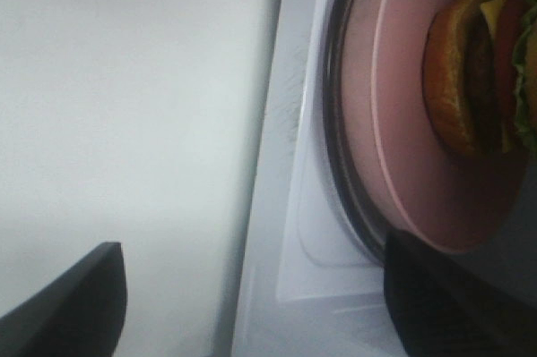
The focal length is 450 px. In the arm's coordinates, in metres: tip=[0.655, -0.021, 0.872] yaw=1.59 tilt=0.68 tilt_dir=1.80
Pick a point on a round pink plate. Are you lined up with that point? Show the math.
Round pink plate: pixel (452, 201)
Spot straight below the gripper: (91, 185)
Offset right in the image ~ 0.189 m
Offset up in the image ~ -0.028 m
Image right, in the arm's axes = (cos(yaw), sin(yaw)) = (cos(1.59), sin(1.59)) = (-0.019, 1.000)
Image up, in the arm's axes = (-sin(yaw), cos(yaw)) = (-1.000, -0.019)
Move = offset right * image right + offset up * image up = 0.189 * (-0.019, 1.000) + (-0.028) * (-1.000, -0.019) = (0.024, 0.190) m
Target = tip + move = (0.655, -0.021) + (0.024, 0.190) = (0.679, 0.169) m
Distance to move = sqrt(0.024**2 + 0.190**2) = 0.192 m
Lined up (within 0.02 m)? 0.192 >= 0.02, so no
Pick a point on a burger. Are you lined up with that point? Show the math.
Burger: pixel (480, 54)
Spot straight below the gripper: (91, 185)
Offset right in the image ~ 0.182 m
Offset up in the image ~ 0.060 m
Image right, in the arm's axes = (cos(yaw), sin(yaw)) = (cos(1.59), sin(1.59)) = (-0.019, 1.000)
Image up, in the arm's axes = (-sin(yaw), cos(yaw)) = (-1.000, -0.019)
Move = offset right * image right + offset up * image up = 0.182 * (-0.019, 1.000) + 0.060 * (-1.000, -0.019) = (-0.063, 0.181) m
Target = tip + move = (0.655, -0.021) + (-0.063, 0.181) = (0.592, 0.160) m
Distance to move = sqrt((-0.063)**2 + 0.181**2) = 0.192 m
Lined up (within 0.02 m)? 0.192 >= 0.02, so no
